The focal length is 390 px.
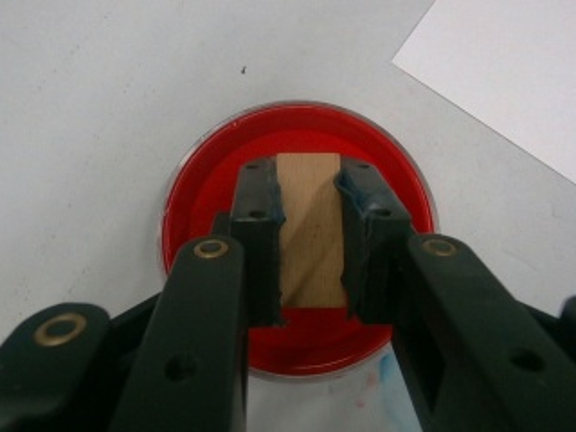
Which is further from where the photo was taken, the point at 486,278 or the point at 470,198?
the point at 470,198

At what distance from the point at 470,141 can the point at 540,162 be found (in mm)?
24

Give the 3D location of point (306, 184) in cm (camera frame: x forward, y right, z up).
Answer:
(9.9, 0.5, 0.8)

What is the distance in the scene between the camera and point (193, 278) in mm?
68

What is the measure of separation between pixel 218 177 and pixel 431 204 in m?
0.062

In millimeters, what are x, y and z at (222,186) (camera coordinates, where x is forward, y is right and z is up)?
(113, -19, 9)

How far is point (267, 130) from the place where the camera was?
11.6cm

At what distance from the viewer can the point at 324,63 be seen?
0.132m

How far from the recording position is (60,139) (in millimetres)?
128

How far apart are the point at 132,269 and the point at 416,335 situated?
0.284 ft

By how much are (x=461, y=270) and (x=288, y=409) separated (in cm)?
7.3

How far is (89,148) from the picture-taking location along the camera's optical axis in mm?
128

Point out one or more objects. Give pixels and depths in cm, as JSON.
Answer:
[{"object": "stamp", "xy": [310, 231], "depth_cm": 9.9}]

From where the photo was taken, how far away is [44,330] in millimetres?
60

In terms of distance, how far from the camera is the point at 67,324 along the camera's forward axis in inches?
2.40

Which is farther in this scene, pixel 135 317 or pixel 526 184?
pixel 526 184

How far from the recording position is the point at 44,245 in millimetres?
123
